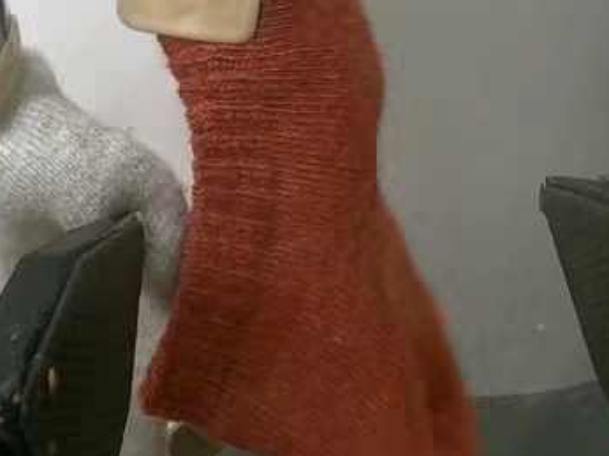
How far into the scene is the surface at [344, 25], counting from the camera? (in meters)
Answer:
0.115
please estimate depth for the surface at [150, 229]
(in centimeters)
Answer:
11.5
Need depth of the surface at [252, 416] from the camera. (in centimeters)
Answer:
12.3
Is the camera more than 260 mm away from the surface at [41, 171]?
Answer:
No.
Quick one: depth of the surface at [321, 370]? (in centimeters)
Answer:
12.1
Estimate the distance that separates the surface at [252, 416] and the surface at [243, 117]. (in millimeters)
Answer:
51
